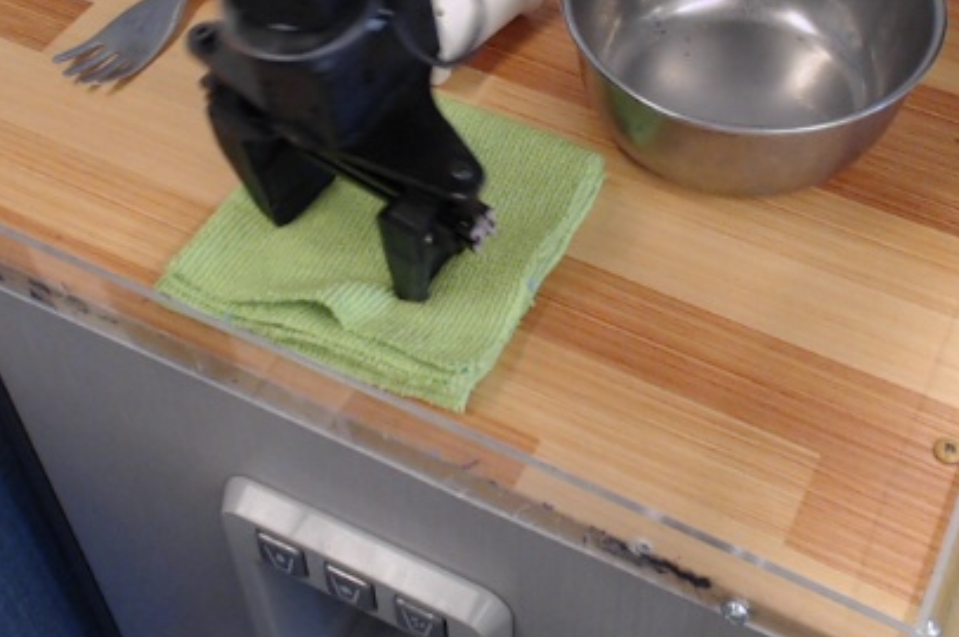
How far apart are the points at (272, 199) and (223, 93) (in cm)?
4.0
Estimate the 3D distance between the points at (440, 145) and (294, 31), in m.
0.055
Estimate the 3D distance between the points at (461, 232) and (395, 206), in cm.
1.9
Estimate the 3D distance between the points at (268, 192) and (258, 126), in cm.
2.8
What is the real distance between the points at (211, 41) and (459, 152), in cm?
8.6
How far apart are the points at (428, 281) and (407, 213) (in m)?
0.031
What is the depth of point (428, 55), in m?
0.403
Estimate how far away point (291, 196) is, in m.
0.449
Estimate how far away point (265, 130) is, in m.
0.421
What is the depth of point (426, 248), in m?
0.396
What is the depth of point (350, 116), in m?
0.381
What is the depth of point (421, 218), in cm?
38.8
